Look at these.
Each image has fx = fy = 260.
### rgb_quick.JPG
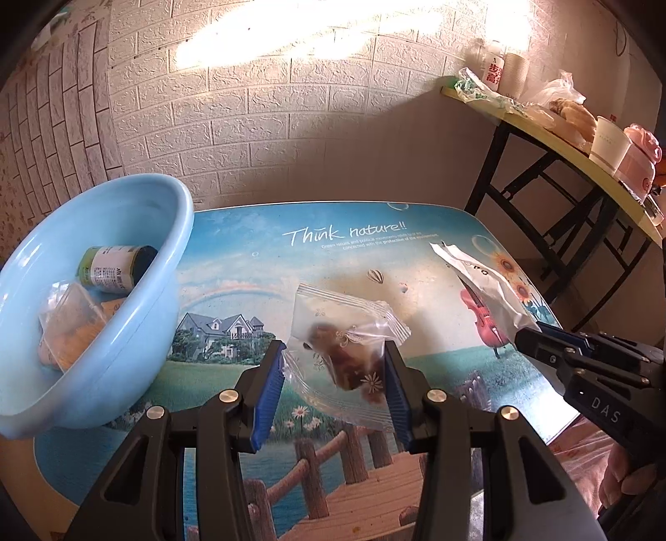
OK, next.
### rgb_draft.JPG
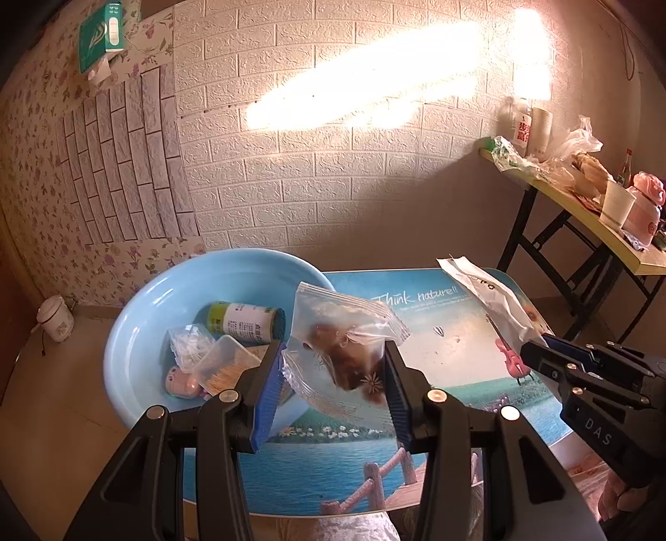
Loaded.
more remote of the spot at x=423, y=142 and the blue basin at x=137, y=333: the spot at x=423, y=142
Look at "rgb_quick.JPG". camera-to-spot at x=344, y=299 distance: 132 millimetres
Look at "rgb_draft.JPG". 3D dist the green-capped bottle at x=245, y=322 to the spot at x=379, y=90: 639 millimetres
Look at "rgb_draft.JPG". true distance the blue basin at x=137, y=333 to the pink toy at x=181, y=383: 79 millimetres
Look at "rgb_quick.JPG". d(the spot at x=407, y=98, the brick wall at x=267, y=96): 359 millimetres
